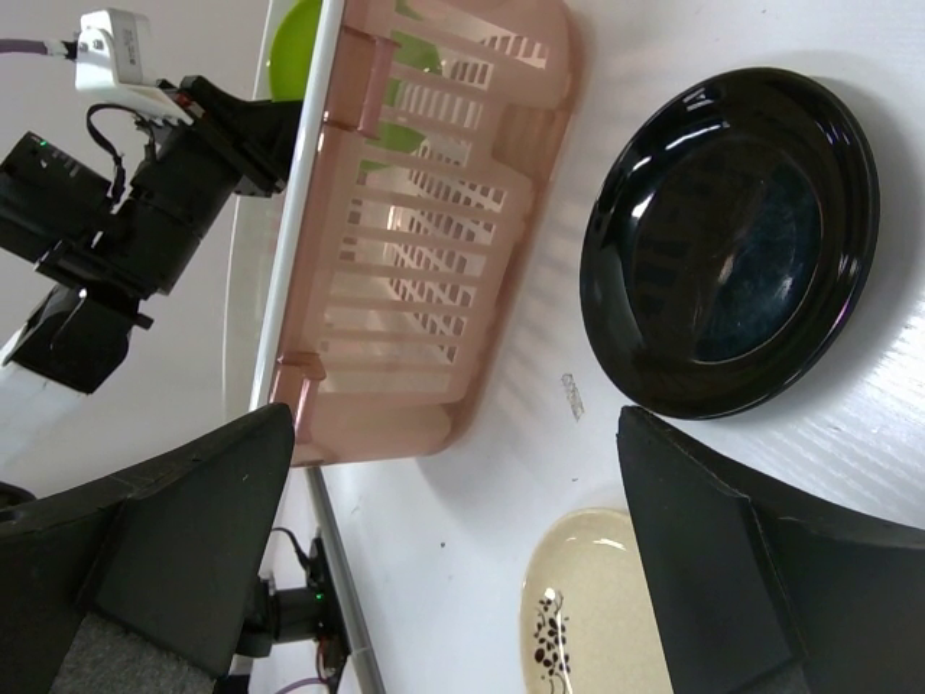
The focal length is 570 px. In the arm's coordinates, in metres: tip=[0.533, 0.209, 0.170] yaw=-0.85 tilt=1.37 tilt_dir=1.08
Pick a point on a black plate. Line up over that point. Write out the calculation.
Black plate: at (730, 242)
Spot straight below the gripper: (789, 447)
Error right in the image ≈ -0.006 m
Error up in the image ≈ 0.087 m
Image right, in the arm's axes = (cos(yaw), sin(yaw)) = (cos(-0.85), sin(-0.85)) = (0.660, -0.751)
Image up, in the arm's axes = (-sin(yaw), cos(yaw)) = (0.751, 0.660)
Move = error right * image right + error up * image up = -0.006 * (0.660, -0.751) + 0.087 * (0.751, 0.660) = (0.061, 0.062) m
Goal = tip + move = (0.533, 0.209) + (0.061, 0.062) = (0.594, 0.271) m
Length of the move = sqrt(0.061^2 + 0.062^2) = 0.087 m
Lined up before moving (within 0.02 m)? 0.087 >= 0.02, so no
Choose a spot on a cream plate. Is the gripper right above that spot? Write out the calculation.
Cream plate: at (588, 632)
Spot straight below the gripper: (789, 447)
Error right in the image ≈ -0.126 m
Error up in the image ≈ -0.085 m
Image right, in the arm's axes = (cos(yaw), sin(yaw)) = (cos(-0.85), sin(-0.85)) = (0.660, -0.751)
Image up, in the arm's axes = (-sin(yaw), cos(yaw)) = (0.751, 0.660)
Move = error right * image right + error up * image up = -0.126 * (0.660, -0.751) + (-0.085) * (0.751, 0.660) = (-0.147, 0.039) m
Goal = tip + move = (0.533, 0.209) + (-0.147, 0.039) = (0.386, 0.248) m
Length of the move = sqrt((-0.147)^2 + 0.039^2) = 0.152 m
Lined up (within 0.02 m)? 0.152 >= 0.02, so no
